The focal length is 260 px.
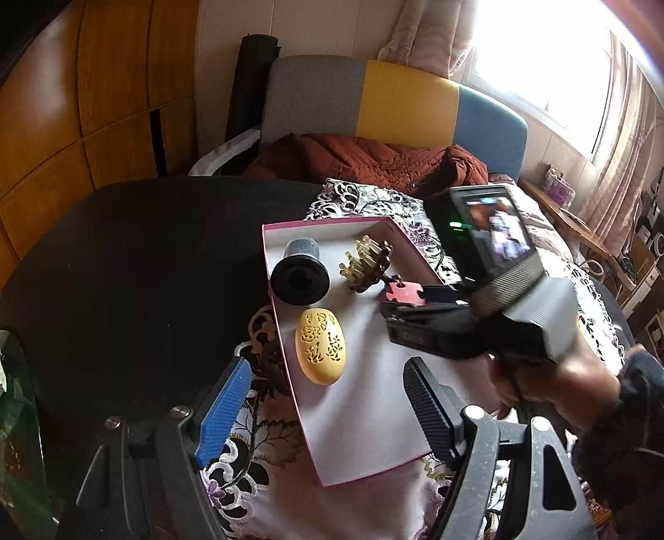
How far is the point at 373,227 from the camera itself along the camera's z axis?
36.3 cm

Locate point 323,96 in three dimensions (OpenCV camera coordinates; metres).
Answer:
(-0.011, -0.731, 0.760)

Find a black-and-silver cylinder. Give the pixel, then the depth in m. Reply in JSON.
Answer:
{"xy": [300, 273], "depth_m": 0.250}

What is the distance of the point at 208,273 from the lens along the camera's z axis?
292 millimetres

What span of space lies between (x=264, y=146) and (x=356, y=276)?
885 millimetres

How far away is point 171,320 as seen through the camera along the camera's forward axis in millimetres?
240

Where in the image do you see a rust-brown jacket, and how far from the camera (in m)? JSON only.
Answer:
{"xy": [365, 162], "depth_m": 0.693}

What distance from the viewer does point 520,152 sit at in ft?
2.46

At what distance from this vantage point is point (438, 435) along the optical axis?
71 mm

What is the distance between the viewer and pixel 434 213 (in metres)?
0.14

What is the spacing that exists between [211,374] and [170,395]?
0.04 metres

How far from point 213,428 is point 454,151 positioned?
3.007 ft

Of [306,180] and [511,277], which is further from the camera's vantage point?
[306,180]

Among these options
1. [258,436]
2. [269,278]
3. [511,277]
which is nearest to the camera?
[511,277]

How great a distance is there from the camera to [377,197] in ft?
1.46

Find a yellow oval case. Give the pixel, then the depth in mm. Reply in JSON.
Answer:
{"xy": [321, 348], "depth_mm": 205}

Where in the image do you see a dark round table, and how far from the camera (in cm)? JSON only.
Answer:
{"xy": [125, 270], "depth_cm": 27.9}

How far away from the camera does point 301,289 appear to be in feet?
0.84

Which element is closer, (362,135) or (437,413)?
(437,413)

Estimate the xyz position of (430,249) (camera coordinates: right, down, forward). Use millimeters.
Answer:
(166, -64, 378)

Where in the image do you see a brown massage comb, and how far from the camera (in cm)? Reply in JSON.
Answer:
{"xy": [369, 266], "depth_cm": 25.8}

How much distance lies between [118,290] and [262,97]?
0.97 metres

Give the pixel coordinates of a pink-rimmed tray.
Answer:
[286,349]
